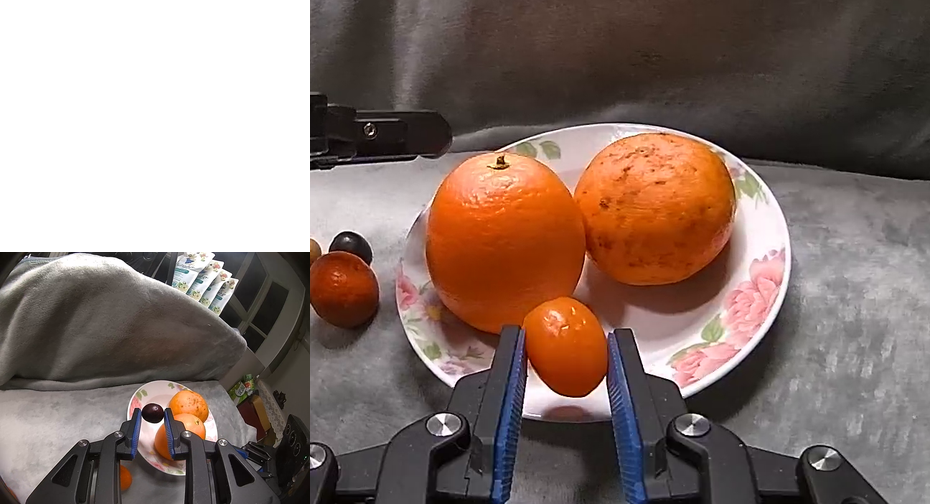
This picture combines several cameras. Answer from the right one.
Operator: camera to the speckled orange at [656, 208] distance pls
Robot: 164mm.
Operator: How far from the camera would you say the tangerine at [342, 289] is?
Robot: The depth is 183mm.
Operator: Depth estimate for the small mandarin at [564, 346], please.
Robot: 113mm from the camera.
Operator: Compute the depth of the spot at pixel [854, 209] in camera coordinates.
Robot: Its depth is about 231mm.
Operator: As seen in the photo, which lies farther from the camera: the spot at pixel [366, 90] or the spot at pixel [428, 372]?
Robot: The spot at pixel [366, 90], by depth.
